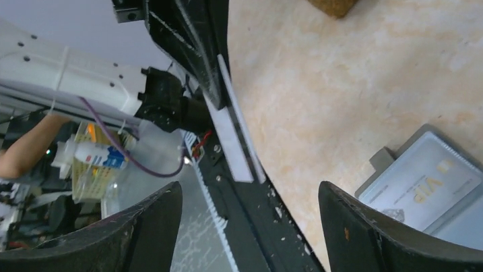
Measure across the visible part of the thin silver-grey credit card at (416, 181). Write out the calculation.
Actual size ~ 6.0 cm
Edges: (396, 160), (445, 211)
Apparent size = sqrt((445 - 396)**2 + (211 - 160)**2) = 71 px
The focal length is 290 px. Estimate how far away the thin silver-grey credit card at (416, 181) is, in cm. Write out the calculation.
Depth = focal length * actual size / apparent size = 290 * 6.0 / 71 = 24.5 cm
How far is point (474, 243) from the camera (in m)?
0.223
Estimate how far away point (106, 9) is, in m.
0.650
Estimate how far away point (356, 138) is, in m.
0.338
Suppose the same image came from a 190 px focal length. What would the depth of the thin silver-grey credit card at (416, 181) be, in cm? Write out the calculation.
Depth = focal length * actual size / apparent size = 190 * 6.0 / 71 = 16.1 cm
